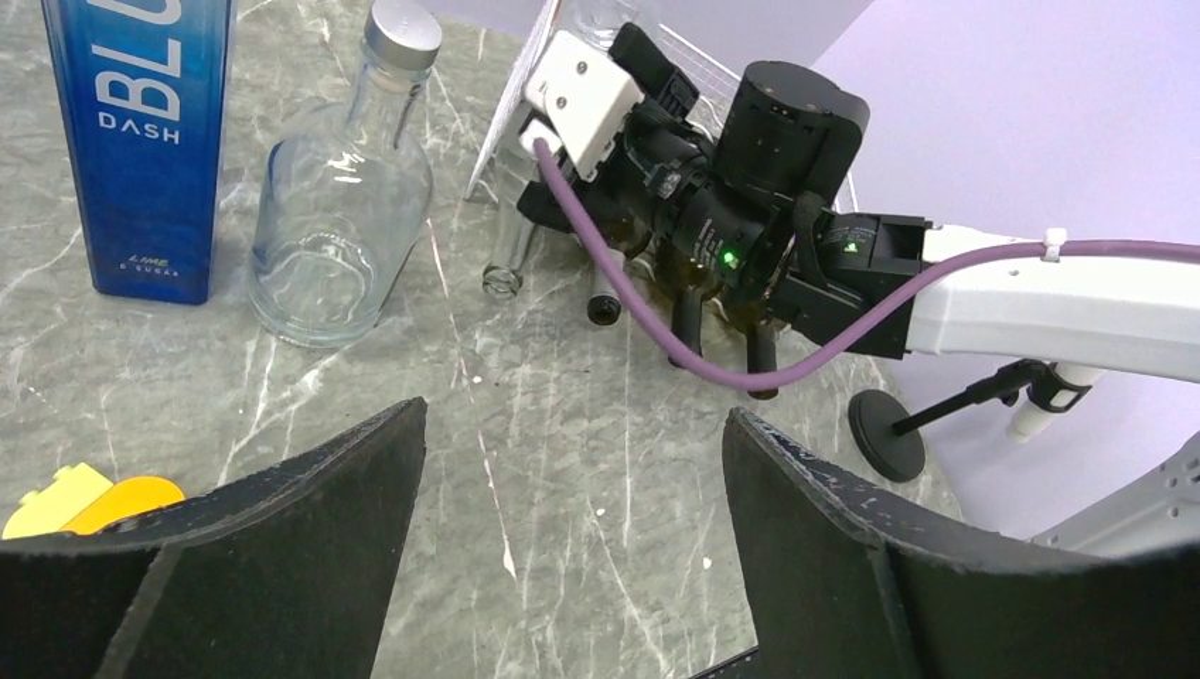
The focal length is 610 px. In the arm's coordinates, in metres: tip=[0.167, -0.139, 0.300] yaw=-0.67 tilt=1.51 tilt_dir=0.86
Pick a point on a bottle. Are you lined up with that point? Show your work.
Bottle: at (347, 184)
Going straight down, the gripper lands at: (322, 614)
Error right in the image ≈ -0.065 m, ignoring height (the point only appears right of the landing spot because of the viewpoint)
Error up in the image ≈ 0.186 m
Image right, in the arm's axes = (cos(yaw), sin(yaw)) = (cos(-0.67), sin(-0.67)) = (0.784, -0.621)
Image up, in the arm's axes = (-sin(yaw), cos(yaw)) = (0.621, 0.784)
Move = error right × image right + error up × image up = -0.065 × (0.784, -0.621) + 0.186 × (0.621, 0.784) = (0.065, 0.186) m
Target = tip + move = (0.167, -0.139) + (0.065, 0.186) = (0.232, 0.047) m
Distance to move = √(0.065² + 0.186²) = 0.197 m
Lined up (within 0.02 m)? 0.197 ≥ 0.02, so no
